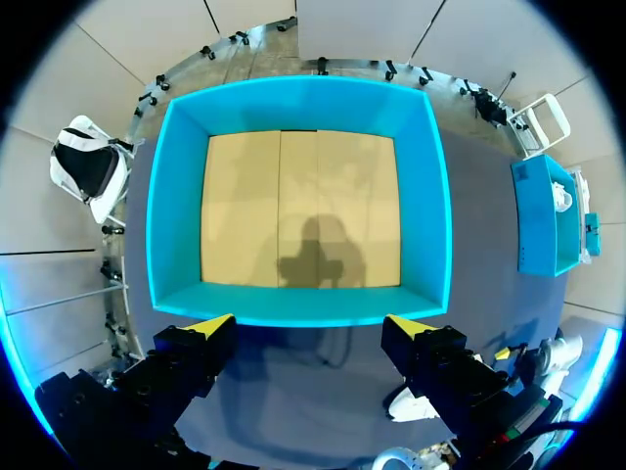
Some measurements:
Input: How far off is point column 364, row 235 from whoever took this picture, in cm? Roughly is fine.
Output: 34 cm
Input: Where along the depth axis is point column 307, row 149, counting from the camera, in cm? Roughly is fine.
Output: 34 cm
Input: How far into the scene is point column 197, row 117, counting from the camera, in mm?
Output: 258 mm
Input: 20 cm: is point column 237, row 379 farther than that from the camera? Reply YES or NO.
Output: YES
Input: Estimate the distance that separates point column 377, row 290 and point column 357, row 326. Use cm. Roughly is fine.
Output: 8 cm
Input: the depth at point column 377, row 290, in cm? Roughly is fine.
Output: 32 cm
